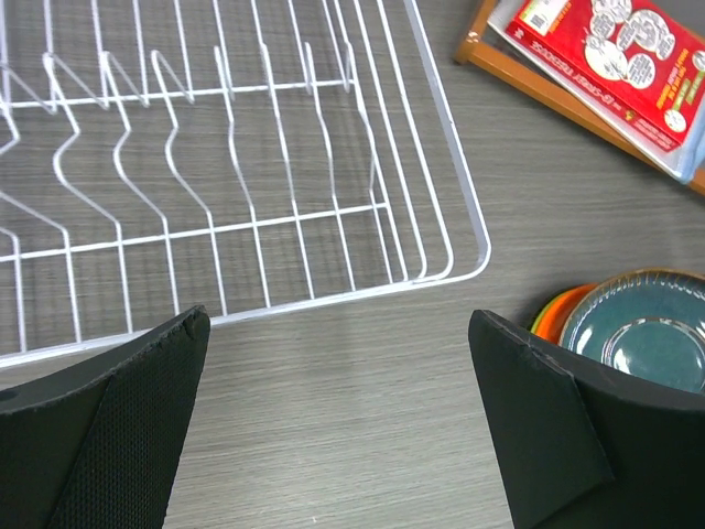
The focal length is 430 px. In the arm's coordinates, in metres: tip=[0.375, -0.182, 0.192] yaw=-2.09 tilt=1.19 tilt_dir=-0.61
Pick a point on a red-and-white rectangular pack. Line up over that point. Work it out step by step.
Red-and-white rectangular pack: pixel (622, 50)
Where the gripper would land: (295, 364)
Gap right in the picture: about 0.296 m
Gap up in the picture: about 0.291 m
Picture right, in the arm's axes = (cos(yaw), sin(yaw)) = (cos(-2.09), sin(-2.09)) = (-0.496, -0.868)
Picture up, in the arm's axes = (-sin(yaw), cos(yaw)) = (0.868, -0.496)
Move = gap right * picture right + gap up * picture up = 0.296 * (-0.496, -0.868) + 0.291 * (0.868, -0.496) = (0.106, -0.401) m
Goal = tip + move = (0.375, -0.182) + (0.106, -0.401) = (0.481, -0.583) m
Length of the move = sqrt(0.106^2 + (-0.401)^2) = 0.415 m
Lined up already (within 0.02 m)? 0.415 >= 0.02, so no
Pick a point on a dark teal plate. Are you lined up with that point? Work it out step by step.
Dark teal plate: pixel (640, 324)
Where the gripper would land: (295, 364)
Gap right in the picture: about 0.253 m
Gap up in the picture: about 0.027 m
Picture right, in the arm's axes = (cos(yaw), sin(yaw)) = (cos(-2.09), sin(-2.09)) = (-0.496, -0.868)
Picture up, in the arm's axes = (-sin(yaw), cos(yaw)) = (0.868, -0.496)
Move = gap right * picture right + gap up * picture up = 0.253 * (-0.496, -0.868) + 0.027 * (0.868, -0.496) = (-0.102, -0.233) m
Goal = tip + move = (0.375, -0.182) + (-0.102, -0.233) = (0.273, -0.415) m
Length of the move = sqrt((-0.102)^2 + (-0.233)^2) = 0.254 m
Lined up (within 0.02 m)? 0.254 >= 0.02, so no
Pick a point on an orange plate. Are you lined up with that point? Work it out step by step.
Orange plate: pixel (552, 324)
Where the gripper would land: (295, 364)
Gap right in the picture: about 0.194 m
Gap up in the picture: about 0.029 m
Picture right, in the arm's axes = (cos(yaw), sin(yaw)) = (cos(-2.09), sin(-2.09)) = (-0.496, -0.868)
Picture up, in the arm's axes = (-sin(yaw), cos(yaw)) = (0.868, -0.496)
Move = gap right * picture right + gap up * picture up = 0.194 * (-0.496, -0.868) + 0.029 * (0.868, -0.496) = (-0.071, -0.183) m
Goal = tip + move = (0.375, -0.182) + (-0.071, -0.183) = (0.304, -0.365) m
Length of the move = sqrt((-0.071)^2 + (-0.183)^2) = 0.196 m
Lined up (within 0.02 m)? 0.196 >= 0.02, so no
